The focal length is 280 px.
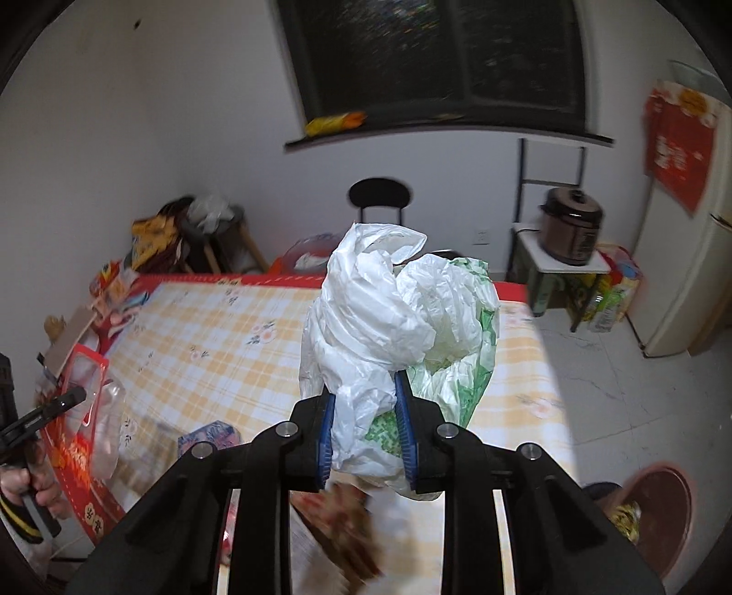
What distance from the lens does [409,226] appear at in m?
1.35

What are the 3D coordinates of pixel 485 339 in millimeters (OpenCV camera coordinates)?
(58, 17, 127)

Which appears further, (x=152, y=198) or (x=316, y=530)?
(x=152, y=198)

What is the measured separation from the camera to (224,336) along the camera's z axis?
1.773 feet

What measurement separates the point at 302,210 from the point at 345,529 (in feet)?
4.45

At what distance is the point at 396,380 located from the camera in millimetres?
106

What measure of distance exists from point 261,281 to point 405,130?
2.850ft

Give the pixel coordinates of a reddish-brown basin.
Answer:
[659, 512]

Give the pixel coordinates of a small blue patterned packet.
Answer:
(208,436)

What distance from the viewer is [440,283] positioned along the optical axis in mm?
119

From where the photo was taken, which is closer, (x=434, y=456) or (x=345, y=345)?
(x=434, y=456)

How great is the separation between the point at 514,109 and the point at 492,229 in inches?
25.10

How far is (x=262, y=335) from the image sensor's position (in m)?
0.52

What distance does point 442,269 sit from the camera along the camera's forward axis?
124 millimetres

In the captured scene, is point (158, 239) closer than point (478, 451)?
No

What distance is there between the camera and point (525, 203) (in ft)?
3.73

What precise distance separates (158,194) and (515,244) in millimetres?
1937

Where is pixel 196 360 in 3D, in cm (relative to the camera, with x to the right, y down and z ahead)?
(-34.7, 11.7, 50.3)

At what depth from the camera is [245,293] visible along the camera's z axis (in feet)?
2.10
